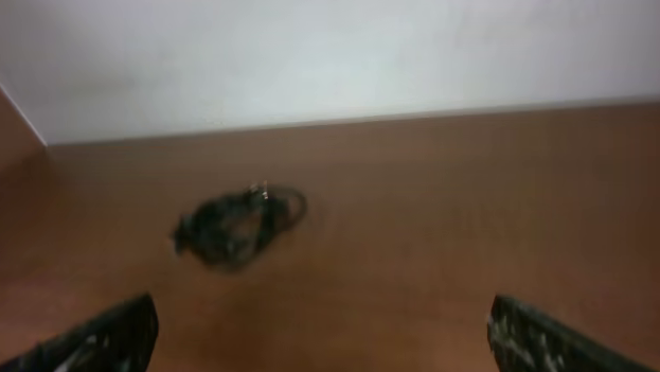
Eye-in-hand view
[request] Looking at this photo, what's the depth of the spot at pixel [610, 137]? Report lengths in centimetres. No need to be exact.
[reply] Its depth is about 43 cm.
[request] Report the point-to-point distance between the spot at pixel [279, 268] and the spot at pixel [352, 174]. Report lengths in centimetres. No need to be exact.
[reply] It comes to 18 cm.
[request] How much distance separates the camera from the spot at pixel [352, 174]? Report lengths in centimetres. No need to be exact.
[reply] It's 48 cm away.
[request] The spot at pixel [416, 145] and the spot at pixel [411, 116]: which of them is farther from the lens?
[reply] The spot at pixel [411, 116] lies farther out.
